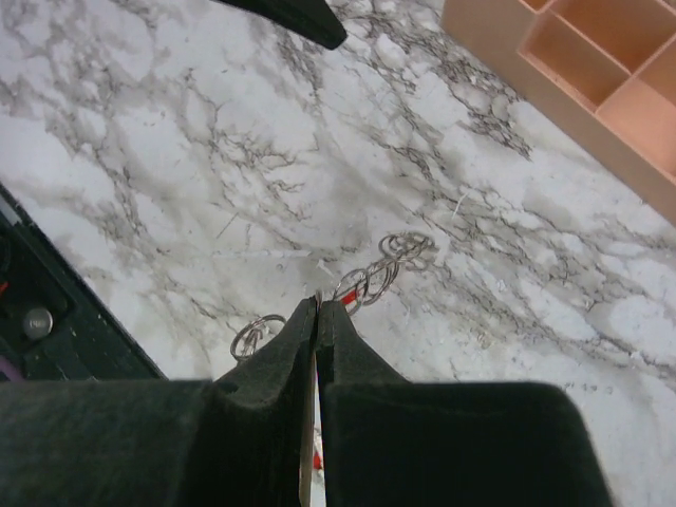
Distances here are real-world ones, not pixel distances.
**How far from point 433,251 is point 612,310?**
15.8 centimeters.

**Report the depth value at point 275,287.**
38.1 centimeters.

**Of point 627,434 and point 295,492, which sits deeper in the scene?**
Point 627,434.

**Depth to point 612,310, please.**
35.0 centimeters.

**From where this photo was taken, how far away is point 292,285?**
38.0 centimeters.

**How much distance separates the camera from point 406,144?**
38.5 centimeters.

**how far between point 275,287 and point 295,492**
31.0 centimeters.

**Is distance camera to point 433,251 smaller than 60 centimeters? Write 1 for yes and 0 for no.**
1

